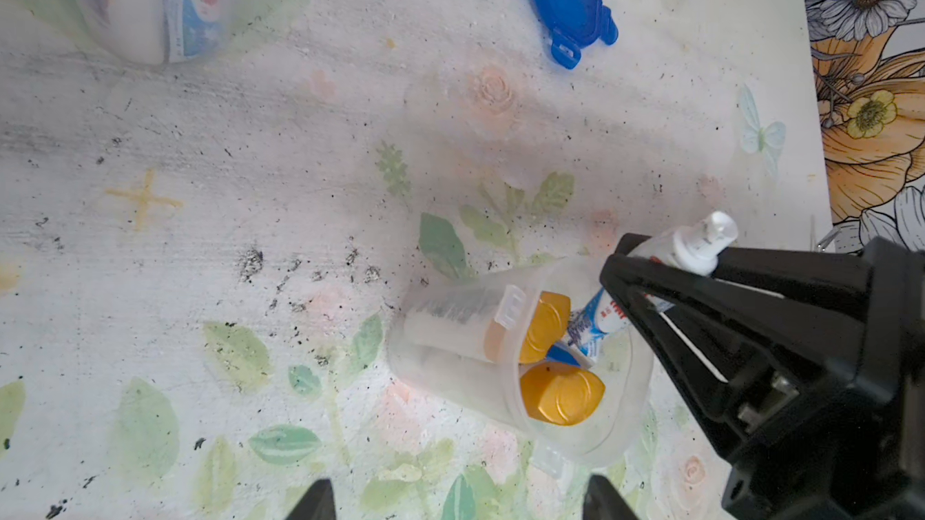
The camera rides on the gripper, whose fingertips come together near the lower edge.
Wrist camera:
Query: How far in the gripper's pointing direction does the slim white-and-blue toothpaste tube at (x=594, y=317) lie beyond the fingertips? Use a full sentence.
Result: Looking down the gripper's axis, the fingertips are behind the slim white-and-blue toothpaste tube at (x=594, y=317) by 4.3 inches.
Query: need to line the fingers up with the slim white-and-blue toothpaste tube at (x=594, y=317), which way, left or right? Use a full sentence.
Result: Compared with the jaws, the slim white-and-blue toothpaste tube at (x=594, y=317) is off to the right.
